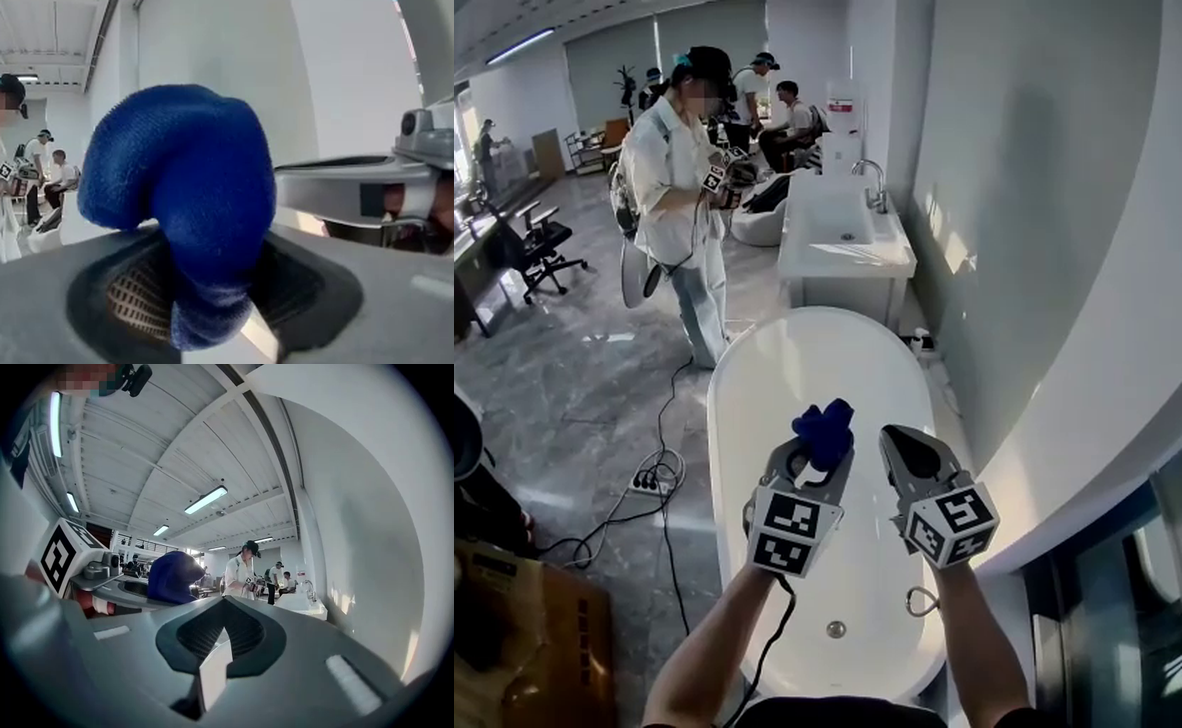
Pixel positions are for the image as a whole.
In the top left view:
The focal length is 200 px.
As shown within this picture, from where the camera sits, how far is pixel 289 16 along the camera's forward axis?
49.8 centimetres

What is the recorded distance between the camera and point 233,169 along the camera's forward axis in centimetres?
7.5

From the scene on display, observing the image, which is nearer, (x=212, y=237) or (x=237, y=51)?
(x=212, y=237)

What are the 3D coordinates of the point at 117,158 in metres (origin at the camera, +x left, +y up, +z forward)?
(0.041, 0.007, 0.069)

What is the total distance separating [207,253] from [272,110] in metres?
0.642

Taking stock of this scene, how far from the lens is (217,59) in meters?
0.766

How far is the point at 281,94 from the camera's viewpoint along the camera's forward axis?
60.4 centimetres

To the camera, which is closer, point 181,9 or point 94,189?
point 94,189

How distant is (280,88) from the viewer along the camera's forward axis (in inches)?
23.66

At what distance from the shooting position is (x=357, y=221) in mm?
112

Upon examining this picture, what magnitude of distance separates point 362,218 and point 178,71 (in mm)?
1144

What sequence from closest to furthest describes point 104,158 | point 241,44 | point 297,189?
point 104,158
point 297,189
point 241,44

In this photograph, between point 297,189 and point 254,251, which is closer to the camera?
point 254,251

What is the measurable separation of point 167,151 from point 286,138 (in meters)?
0.613

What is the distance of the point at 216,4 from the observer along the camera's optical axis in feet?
2.274

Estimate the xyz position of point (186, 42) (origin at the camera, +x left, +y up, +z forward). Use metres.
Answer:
(0.213, 0.742, 0.892)

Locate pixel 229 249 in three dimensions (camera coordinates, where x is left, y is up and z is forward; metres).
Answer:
(-0.001, -0.028, 0.085)

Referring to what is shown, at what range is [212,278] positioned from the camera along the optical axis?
90mm

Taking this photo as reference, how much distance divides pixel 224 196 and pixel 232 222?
0.038 ft

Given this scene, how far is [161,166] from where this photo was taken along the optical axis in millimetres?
76

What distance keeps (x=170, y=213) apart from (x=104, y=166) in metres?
0.032

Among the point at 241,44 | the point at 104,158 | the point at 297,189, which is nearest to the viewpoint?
the point at 104,158
